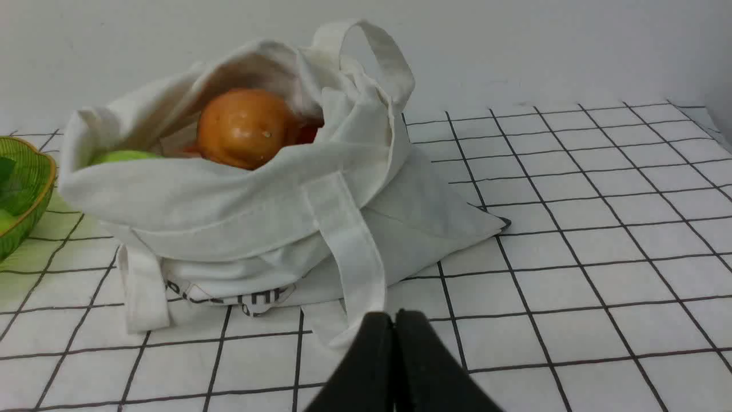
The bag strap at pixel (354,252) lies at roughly 0.280 meters from the camera.
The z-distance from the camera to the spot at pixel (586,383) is 0.285 meters.
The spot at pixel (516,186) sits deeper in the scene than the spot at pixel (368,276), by 0.158 meters.
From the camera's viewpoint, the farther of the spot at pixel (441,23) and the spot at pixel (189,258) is the spot at pixel (441,23).
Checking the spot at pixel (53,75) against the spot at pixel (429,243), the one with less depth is the spot at pixel (429,243).
